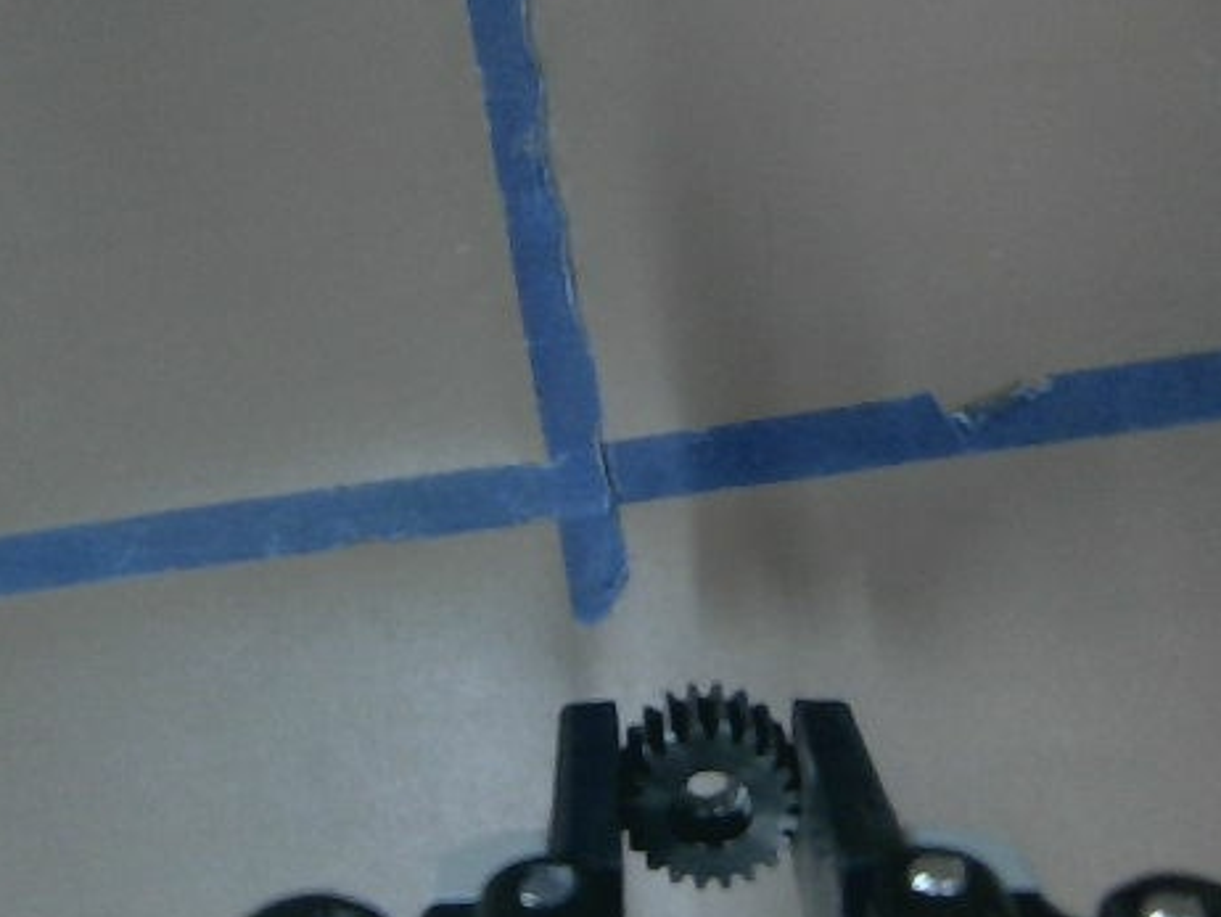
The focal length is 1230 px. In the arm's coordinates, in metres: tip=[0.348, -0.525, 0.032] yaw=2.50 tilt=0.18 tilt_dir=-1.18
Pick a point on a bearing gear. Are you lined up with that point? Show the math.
Bearing gear: pixel (709, 802)
Where the gripper would land: (721, 705)
Offset right in the picture ≈ 0.002 m
Offset up in the picture ≈ 0.004 m
Picture right, in the arm's axes = (cos(yaw), sin(yaw)) = (cos(2.50), sin(2.50)) = (-0.801, 0.598)
Picture up, in the arm's axes = (-sin(yaw), cos(yaw)) = (-0.598, -0.801)
Move = offset right * picture right + offset up * picture up = 0.002 * (-0.801, 0.598) + 0.004 * (-0.598, -0.801) = (-0.004, -0.002) m
New position = tip + move = (0.348, -0.525) + (-0.004, -0.002) = (0.344, -0.527) m
Length of the move = sqrt((-0.004)^2 + (-0.002)^2) = 0.004 m
Lined up (within 0.02 m)? 0.004 < 0.02, so yes
